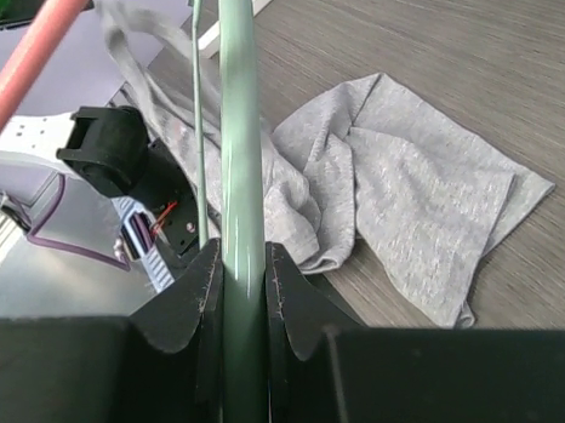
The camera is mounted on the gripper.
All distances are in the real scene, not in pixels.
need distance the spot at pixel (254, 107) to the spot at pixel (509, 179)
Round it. ~28 cm
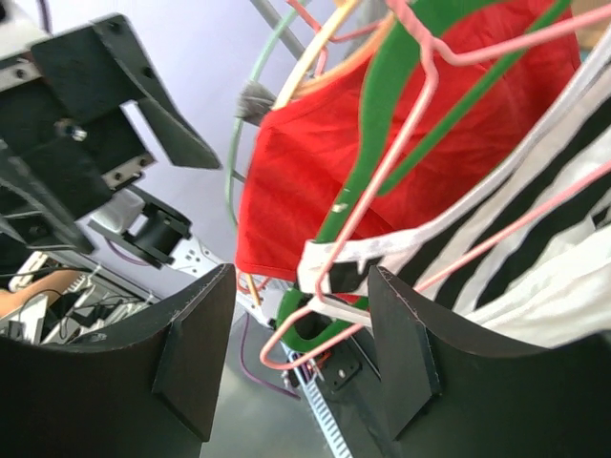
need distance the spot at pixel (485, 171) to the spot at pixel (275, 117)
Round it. ~19 cm
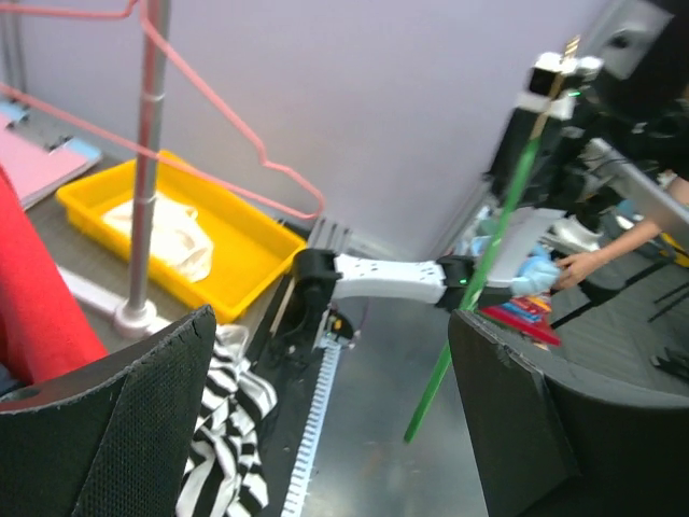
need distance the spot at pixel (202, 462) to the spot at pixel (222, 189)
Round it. ~55 cm
